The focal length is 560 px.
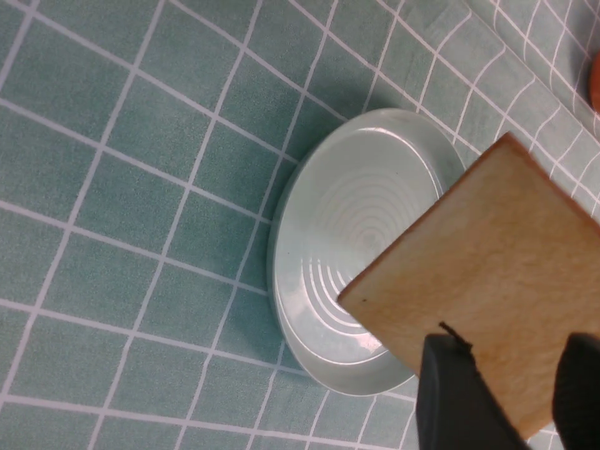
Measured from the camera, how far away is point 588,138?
1.898 ft

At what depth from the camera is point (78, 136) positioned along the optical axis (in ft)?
0.801

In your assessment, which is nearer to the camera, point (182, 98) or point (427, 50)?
point (182, 98)

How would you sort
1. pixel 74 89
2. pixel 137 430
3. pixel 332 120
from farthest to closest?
1. pixel 332 120
2. pixel 137 430
3. pixel 74 89

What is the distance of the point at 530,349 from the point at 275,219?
141 mm

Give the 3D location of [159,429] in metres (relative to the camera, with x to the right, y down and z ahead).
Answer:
(-0.073, 0.106, 0.293)

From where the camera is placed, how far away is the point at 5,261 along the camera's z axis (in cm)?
23.1

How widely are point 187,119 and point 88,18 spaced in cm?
6.2

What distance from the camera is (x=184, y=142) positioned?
27.9 centimetres

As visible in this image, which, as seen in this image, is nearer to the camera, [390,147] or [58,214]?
[58,214]

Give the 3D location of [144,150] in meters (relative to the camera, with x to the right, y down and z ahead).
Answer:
(-0.073, -0.035, 0.266)

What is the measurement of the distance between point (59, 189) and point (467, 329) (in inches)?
7.67

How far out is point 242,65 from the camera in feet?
0.970

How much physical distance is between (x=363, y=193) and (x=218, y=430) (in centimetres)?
16.4

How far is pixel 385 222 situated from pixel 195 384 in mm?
154

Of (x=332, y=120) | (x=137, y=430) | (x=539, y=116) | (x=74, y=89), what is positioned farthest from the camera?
(x=539, y=116)

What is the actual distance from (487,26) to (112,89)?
310 millimetres

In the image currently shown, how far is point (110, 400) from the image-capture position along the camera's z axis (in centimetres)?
27.2

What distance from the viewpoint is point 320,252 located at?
0.330 m

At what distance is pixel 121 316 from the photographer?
270 millimetres

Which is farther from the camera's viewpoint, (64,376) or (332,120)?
(332,120)

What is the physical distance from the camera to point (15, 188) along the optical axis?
0.755 ft

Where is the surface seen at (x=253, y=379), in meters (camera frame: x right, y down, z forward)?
(-0.027, 0.090, 0.329)
